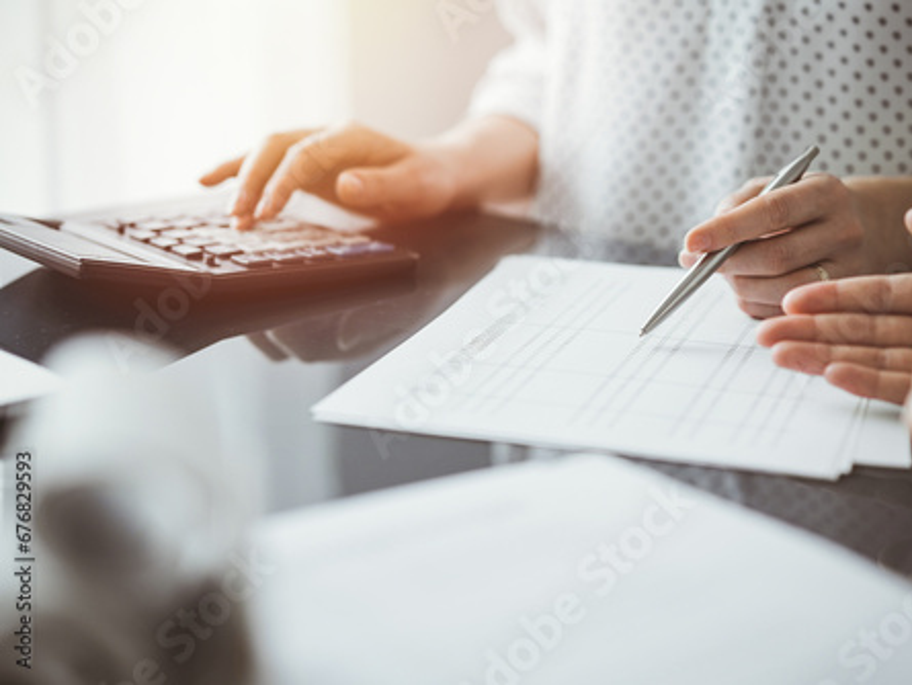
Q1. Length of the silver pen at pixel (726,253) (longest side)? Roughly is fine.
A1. About 143 millimeters.

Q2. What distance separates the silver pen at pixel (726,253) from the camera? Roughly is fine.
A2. Approximately 892 millimeters.

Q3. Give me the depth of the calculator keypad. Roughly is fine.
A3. It's 959 millimeters away.

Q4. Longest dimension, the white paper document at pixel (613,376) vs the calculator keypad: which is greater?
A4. The white paper document, in real size.

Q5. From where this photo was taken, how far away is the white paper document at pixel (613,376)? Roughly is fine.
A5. Somewhere near 805 millimeters.

